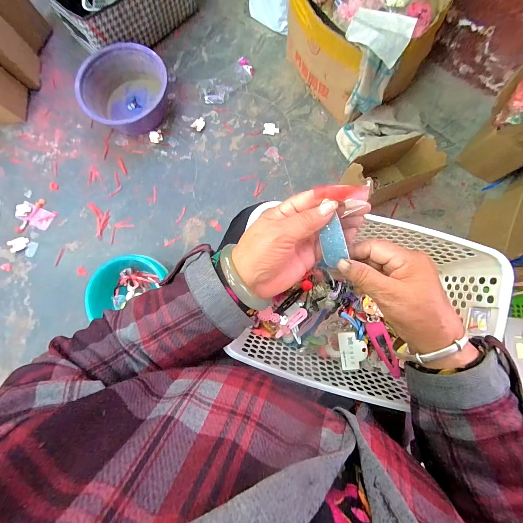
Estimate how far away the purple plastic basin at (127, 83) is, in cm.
85.8
